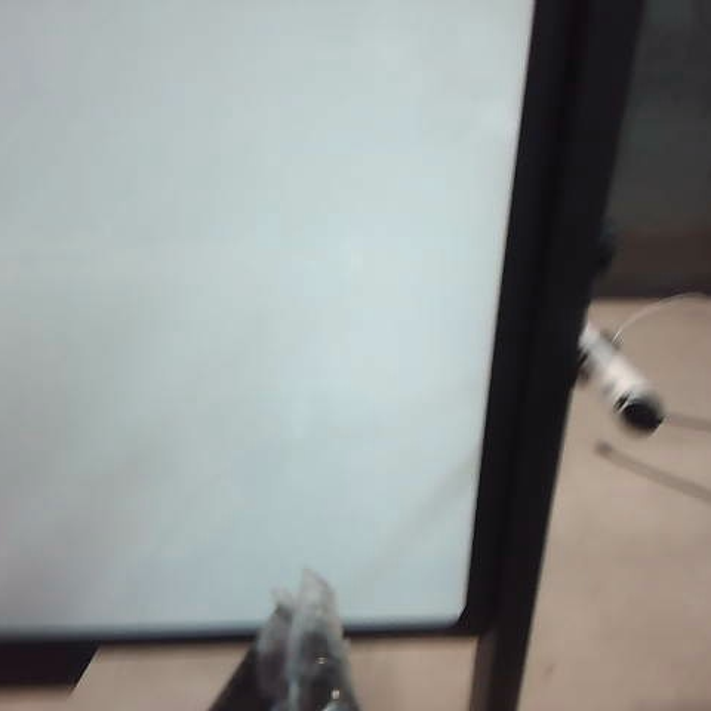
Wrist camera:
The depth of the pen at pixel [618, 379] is twenty-seven centimetres.
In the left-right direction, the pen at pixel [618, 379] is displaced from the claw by eleven centimetres to the right.
